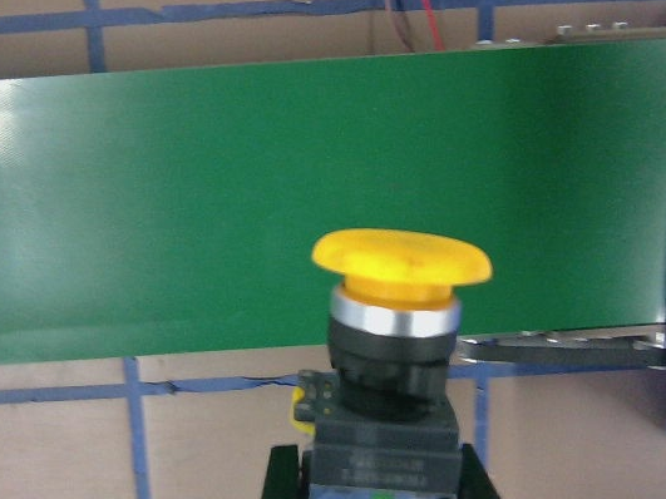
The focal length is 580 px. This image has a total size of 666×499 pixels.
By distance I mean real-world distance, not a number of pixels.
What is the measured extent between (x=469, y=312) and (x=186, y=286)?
0.152 meters

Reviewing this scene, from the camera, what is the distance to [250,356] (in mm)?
389

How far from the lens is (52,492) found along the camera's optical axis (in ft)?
1.321

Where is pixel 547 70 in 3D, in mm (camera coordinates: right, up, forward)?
(108, 90, 296)

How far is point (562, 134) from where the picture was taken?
0.991ft

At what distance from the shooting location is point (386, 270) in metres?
0.133

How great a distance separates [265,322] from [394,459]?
185 mm

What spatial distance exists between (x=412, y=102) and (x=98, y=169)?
0.537 feet

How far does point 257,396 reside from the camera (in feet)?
1.293

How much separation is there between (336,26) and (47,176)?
18.6cm

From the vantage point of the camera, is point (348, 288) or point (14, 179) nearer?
point (348, 288)

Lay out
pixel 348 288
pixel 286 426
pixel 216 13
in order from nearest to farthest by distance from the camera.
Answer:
pixel 348 288, pixel 216 13, pixel 286 426

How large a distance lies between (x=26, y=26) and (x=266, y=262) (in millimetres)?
208

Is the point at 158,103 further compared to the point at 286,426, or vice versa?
the point at 286,426

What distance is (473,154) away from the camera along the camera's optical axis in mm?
303

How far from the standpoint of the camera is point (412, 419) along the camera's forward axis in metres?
0.136

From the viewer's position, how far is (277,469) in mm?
140

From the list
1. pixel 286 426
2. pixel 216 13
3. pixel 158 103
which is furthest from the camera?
pixel 286 426

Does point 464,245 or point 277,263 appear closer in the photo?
point 464,245

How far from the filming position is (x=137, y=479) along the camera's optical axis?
1.321 feet

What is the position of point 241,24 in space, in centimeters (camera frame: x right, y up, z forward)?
(-5.5, 13.5, 35.2)

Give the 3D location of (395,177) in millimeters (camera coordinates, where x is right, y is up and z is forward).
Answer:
(32, 37, 304)

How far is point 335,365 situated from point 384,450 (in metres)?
0.023
